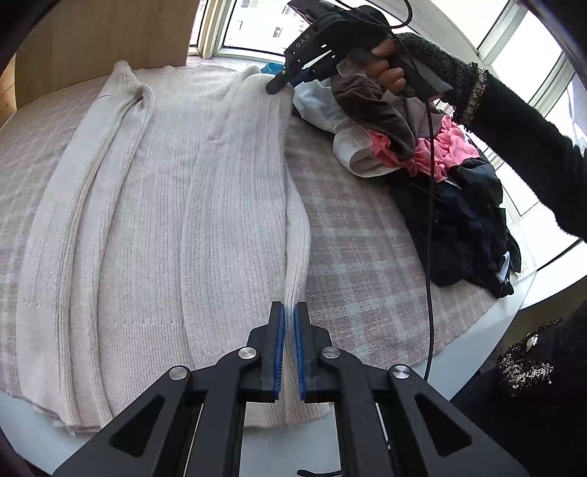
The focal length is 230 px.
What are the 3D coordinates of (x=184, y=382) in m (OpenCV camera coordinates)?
(-0.037, 0.047, 0.064)

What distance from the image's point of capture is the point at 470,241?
22.4 centimetres

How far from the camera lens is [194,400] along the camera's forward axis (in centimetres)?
6.5

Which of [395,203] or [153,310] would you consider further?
[395,203]

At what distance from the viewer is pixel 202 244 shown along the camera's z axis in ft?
0.509

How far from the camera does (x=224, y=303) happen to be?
0.460 feet

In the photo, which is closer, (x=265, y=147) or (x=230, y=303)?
(x=230, y=303)

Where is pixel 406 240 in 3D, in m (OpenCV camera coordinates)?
(0.138, -0.010, 0.242)

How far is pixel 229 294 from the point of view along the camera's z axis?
0.144 meters

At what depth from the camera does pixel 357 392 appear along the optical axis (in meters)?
0.061

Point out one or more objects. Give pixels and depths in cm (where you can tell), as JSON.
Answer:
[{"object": "black cable", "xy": [430, 219]}, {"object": "cream ribbed sweater", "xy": [154, 228], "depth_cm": 15.2}, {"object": "plaid-covered table", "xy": [360, 235], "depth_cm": 22.2}]

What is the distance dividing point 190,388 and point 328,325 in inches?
4.78

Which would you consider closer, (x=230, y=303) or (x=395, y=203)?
(x=230, y=303)

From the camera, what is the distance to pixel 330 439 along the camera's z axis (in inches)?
4.89

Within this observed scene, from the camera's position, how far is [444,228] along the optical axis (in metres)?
0.232

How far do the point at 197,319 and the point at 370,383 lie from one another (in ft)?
0.358

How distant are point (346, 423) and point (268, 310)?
0.099 meters

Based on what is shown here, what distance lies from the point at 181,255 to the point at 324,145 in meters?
0.233
